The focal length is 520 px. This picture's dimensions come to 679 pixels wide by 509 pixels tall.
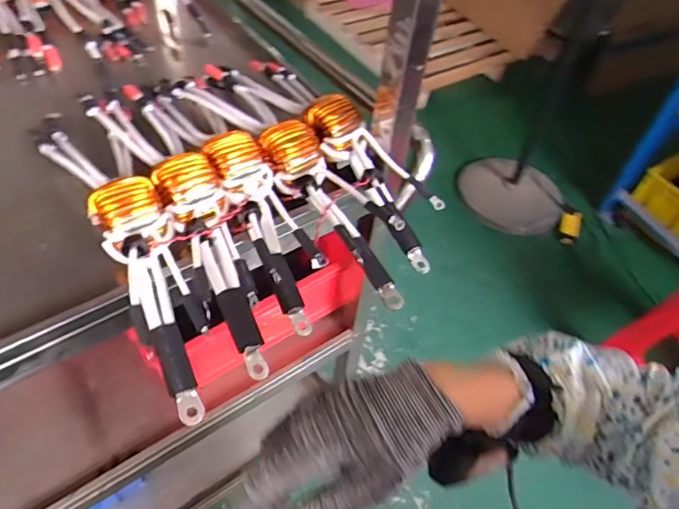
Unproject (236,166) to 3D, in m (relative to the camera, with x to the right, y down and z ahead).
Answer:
(-0.125, -0.106, 0.633)

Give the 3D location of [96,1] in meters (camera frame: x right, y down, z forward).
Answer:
(-0.431, -0.450, 0.928)

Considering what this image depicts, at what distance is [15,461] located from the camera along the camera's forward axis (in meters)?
0.807

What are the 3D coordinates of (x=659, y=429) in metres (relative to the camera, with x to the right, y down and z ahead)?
(0.203, 0.111, 0.331)

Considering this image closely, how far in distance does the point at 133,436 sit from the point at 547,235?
70.49 inches

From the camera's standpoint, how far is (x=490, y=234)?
6.984 ft

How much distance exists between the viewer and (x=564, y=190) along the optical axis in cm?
231.6

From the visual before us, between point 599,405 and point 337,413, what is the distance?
0.179 meters

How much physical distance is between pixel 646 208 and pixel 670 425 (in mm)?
2371

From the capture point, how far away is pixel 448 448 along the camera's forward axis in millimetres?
357

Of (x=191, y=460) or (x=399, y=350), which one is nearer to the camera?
(x=191, y=460)

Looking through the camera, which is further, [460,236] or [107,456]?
[460,236]

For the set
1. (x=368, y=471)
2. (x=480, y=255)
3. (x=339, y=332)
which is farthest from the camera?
(x=480, y=255)

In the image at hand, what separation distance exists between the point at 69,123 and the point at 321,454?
661 millimetres

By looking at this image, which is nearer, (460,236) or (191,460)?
(191,460)

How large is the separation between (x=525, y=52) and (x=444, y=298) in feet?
5.104

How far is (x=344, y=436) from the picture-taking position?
0.961 feet

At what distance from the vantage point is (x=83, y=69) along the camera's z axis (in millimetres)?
820

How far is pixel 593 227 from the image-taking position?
86.33 inches

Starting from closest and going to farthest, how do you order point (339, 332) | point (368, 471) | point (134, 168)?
point (368, 471) < point (134, 168) < point (339, 332)

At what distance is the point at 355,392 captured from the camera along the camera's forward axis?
31.5 centimetres

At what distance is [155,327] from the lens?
523mm

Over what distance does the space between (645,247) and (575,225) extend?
29.8cm
